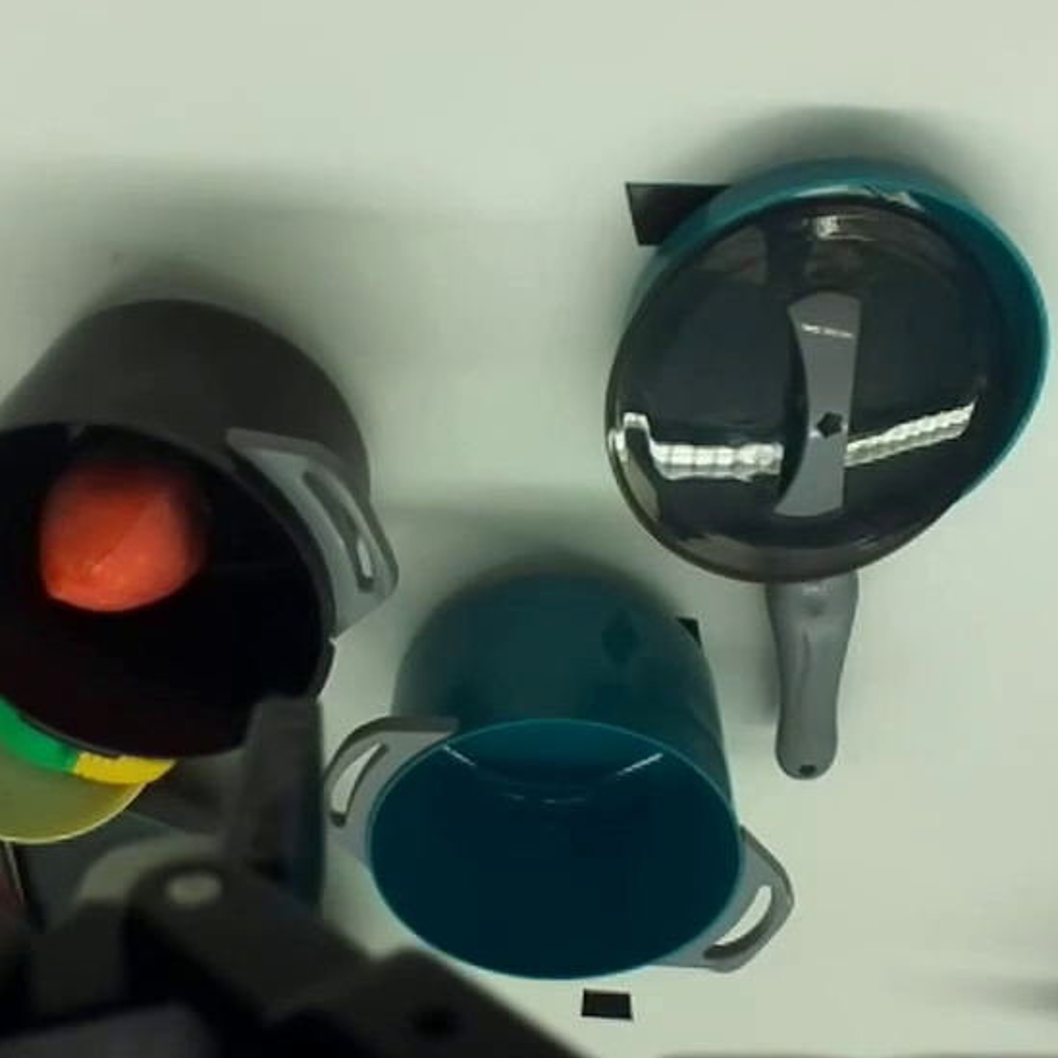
[request] Which side of the frame should the arm head for if it wants to touch the lid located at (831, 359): right or left?
[reply] right
[request] If the lid were dragged vertically to the bottom of the photo, would the bottom-left quarter contain it?
[reply] no
[request] If air were blown at the black pot located at (162, 374) from the photo's middle outward, which way would the black pot located at (162, 374) be pushed, right or left?
[reply] left
